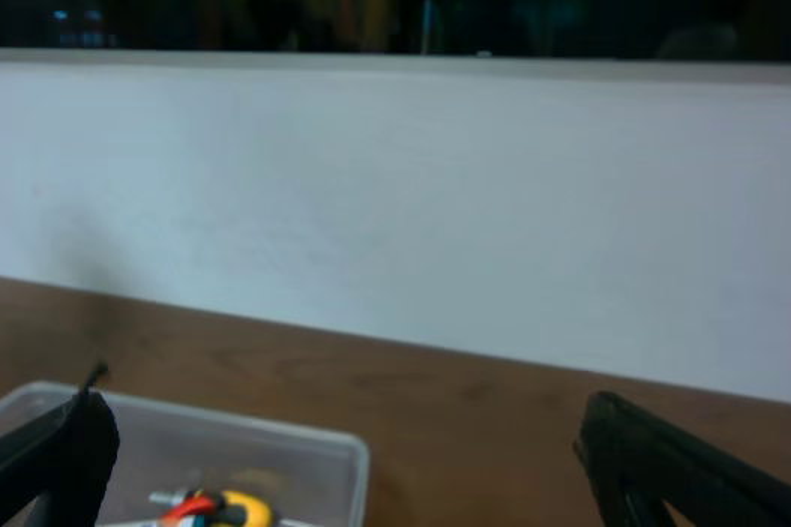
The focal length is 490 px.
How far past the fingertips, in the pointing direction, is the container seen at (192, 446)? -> 9.1 inches.
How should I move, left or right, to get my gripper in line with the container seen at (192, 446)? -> Left.
